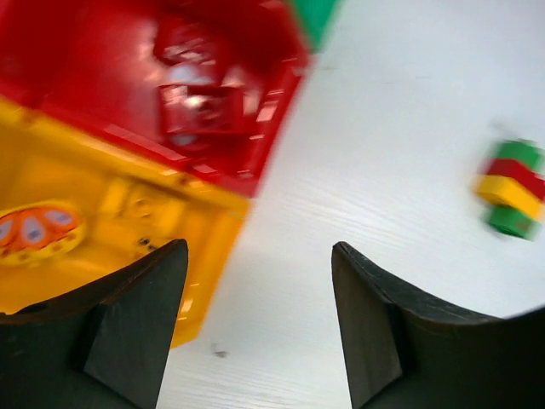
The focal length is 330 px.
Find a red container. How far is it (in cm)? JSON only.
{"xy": [89, 63], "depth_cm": 24.1}
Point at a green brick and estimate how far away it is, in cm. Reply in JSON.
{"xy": [507, 221], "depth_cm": 32.3}
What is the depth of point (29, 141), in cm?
23.8
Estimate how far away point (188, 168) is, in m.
0.200
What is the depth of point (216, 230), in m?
0.241
